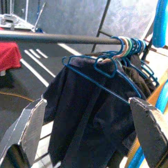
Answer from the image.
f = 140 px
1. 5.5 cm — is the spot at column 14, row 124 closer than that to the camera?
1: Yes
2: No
2
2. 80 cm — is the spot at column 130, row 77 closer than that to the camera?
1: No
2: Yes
2
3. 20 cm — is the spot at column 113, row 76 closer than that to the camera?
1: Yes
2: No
2
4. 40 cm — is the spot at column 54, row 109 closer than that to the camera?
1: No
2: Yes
1
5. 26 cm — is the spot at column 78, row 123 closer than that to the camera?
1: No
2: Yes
1
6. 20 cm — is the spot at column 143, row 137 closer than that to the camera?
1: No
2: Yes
2
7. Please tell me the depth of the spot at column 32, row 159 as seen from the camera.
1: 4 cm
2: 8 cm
2
